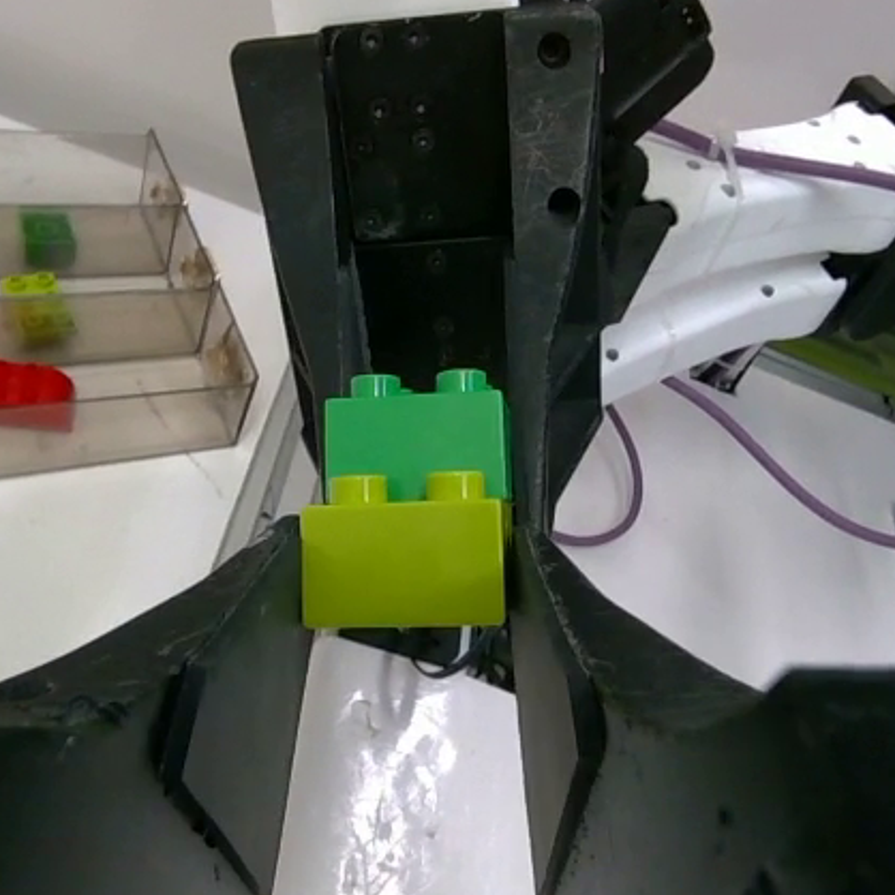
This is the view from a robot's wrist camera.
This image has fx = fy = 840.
(1) Longest visible extent of the yellow-green lego seen at <416, 562>? I need it in cm.
Solution: 3.2
(2) Between the dark green brick seen at <50, 240> and the yellow-green lego seen at <416, 562>, what's closest to the camera?
Solution: yellow-green lego
(3) Can you measure the yellow-green lego seen at <416, 562> to the dark green brick seen at <50, 240>? I need it in cm.
Solution: 49.7
(4) i wonder if the yellow-green lego seen at <416, 562> is wider than 3 cm
(yes/no)
Solution: No
